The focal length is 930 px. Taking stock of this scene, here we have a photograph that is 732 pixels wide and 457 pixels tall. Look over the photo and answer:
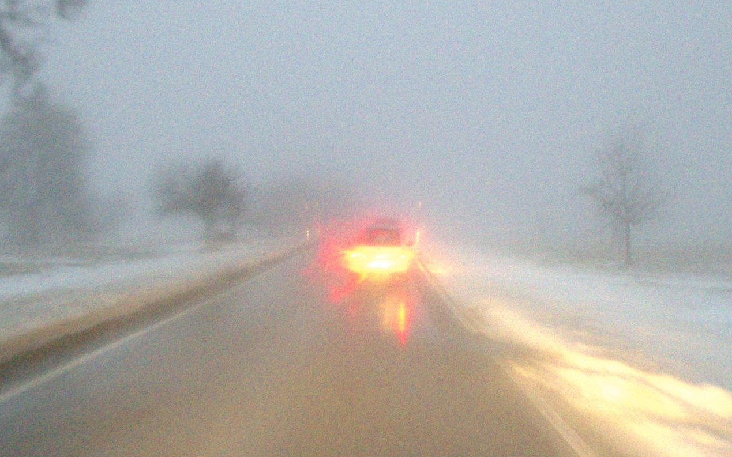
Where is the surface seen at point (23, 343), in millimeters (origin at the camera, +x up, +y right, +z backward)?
(-1330, -4151, -11477)

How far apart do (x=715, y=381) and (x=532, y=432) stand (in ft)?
7.46

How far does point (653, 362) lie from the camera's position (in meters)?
9.11

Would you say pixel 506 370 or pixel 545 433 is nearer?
pixel 545 433

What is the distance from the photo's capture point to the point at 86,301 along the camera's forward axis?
16.7 m

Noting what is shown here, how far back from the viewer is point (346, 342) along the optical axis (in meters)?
12.1

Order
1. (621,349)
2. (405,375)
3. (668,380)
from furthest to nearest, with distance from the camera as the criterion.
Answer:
(621,349), (405,375), (668,380)

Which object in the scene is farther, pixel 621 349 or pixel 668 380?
pixel 621 349

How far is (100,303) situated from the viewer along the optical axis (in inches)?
615

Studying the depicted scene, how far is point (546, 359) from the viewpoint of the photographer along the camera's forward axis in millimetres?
10374

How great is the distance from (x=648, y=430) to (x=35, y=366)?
660cm

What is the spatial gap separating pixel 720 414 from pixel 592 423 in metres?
1.09

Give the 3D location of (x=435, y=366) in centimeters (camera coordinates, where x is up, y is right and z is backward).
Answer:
(-141, 75, -997)

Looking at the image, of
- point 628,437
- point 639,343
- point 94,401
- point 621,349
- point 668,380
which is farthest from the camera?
point 639,343

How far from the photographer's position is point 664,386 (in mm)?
8596

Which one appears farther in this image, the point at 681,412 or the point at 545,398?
the point at 545,398

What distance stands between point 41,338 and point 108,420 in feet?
17.2

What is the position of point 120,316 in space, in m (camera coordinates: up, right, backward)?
(-1.33, -3.89, -14.99)

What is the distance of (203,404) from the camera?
311 inches

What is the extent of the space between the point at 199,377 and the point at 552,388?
11.1 ft

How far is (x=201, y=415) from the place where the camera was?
7360 millimetres

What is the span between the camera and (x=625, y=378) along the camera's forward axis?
8534 millimetres

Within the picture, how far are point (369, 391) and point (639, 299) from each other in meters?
14.4
